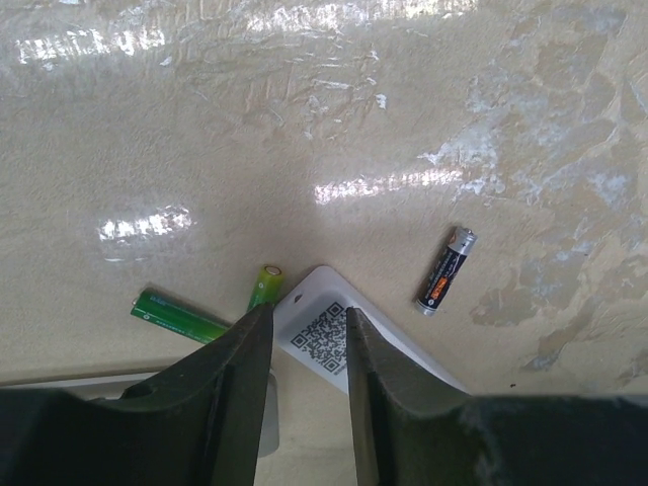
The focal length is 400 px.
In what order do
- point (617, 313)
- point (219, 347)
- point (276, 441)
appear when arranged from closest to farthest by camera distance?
point (219, 347)
point (276, 441)
point (617, 313)

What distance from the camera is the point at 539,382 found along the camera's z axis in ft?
0.75

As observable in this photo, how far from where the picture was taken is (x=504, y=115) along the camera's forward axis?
15.9cm

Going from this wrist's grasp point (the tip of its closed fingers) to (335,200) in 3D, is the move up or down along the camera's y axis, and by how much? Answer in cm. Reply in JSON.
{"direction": "up", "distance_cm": 4.3}

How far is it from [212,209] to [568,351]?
0.684 ft

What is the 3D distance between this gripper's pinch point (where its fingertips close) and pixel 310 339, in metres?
0.02

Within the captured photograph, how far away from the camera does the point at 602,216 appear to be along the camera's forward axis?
0.19 metres

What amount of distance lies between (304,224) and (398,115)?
0.06 metres

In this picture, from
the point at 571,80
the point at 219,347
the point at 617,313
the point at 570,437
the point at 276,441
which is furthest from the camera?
the point at 617,313

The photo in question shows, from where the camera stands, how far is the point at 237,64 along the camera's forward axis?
0.13m

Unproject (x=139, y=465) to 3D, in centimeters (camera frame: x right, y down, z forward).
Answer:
(-2.3, 2.6, 4.7)

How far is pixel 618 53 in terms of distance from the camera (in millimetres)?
157

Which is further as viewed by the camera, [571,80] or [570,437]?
[571,80]

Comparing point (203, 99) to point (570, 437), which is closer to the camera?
point (570, 437)

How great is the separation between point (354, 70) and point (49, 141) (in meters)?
0.11

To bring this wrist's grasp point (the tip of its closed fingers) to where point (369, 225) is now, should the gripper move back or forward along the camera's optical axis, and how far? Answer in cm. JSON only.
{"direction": "forward", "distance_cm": 1.9}

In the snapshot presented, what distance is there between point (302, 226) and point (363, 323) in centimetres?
5.8

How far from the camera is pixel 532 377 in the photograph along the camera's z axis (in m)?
0.23

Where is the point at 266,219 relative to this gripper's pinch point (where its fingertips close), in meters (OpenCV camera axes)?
(-0.017, -0.035, 0.010)

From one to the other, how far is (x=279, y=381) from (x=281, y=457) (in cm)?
5.4

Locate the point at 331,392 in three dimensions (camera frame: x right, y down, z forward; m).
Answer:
(0.001, 0.075, 0.201)

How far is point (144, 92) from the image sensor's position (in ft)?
0.43

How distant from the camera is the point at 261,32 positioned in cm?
13.1

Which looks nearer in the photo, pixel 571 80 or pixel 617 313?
pixel 571 80

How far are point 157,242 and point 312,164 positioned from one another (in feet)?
0.22

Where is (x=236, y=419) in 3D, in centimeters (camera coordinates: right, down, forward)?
(-2.0, 3.6, 8.2)

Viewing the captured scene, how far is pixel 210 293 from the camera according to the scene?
166 mm
